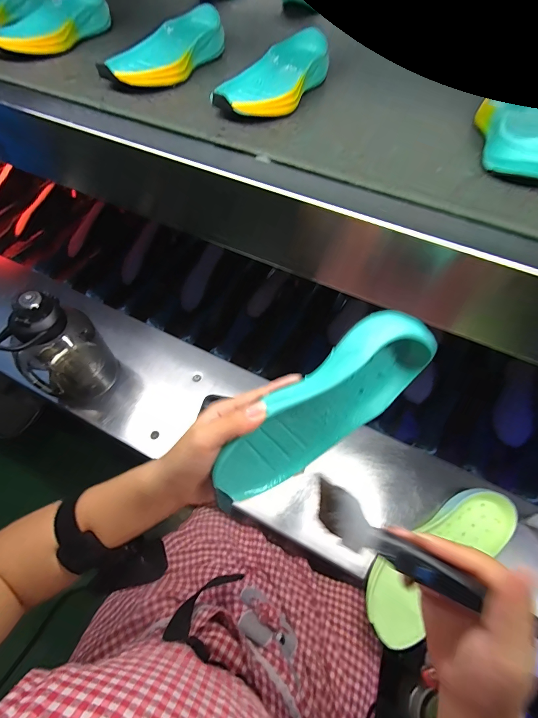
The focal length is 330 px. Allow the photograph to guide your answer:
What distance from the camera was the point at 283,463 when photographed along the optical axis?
294mm

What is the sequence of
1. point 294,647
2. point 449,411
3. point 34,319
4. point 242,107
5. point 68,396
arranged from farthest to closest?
point 449,411 → point 68,396 → point 34,319 → point 294,647 → point 242,107

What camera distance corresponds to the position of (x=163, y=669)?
9.82 inches

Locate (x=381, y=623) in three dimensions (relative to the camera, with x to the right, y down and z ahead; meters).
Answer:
(0.154, 0.363, 0.453)

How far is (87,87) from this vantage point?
0.438 m

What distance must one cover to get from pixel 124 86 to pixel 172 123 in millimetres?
106

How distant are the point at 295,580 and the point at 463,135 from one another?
0.672 meters

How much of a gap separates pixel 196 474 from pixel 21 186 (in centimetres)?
128.5

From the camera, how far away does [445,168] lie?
1.156 ft

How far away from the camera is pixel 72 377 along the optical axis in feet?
2.127

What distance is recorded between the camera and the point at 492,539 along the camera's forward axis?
517 mm

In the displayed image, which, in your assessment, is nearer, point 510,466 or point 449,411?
point 510,466

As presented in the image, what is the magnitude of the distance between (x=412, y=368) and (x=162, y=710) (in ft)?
0.979

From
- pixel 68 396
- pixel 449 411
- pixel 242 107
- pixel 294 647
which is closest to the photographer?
pixel 242 107

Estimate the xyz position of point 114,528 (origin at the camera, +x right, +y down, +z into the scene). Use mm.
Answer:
(-128, 140, 273)

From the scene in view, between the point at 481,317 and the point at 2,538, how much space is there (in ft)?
2.572

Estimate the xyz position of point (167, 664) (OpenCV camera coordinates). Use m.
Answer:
(-0.079, 0.239, 0.258)

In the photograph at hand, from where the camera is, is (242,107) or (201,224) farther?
(201,224)

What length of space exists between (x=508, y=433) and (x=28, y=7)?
117.4 cm

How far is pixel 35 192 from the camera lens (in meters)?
1.043

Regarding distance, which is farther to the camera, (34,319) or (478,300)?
(478,300)

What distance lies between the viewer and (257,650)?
40.1 centimetres

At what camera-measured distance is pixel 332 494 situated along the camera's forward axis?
0.218 m
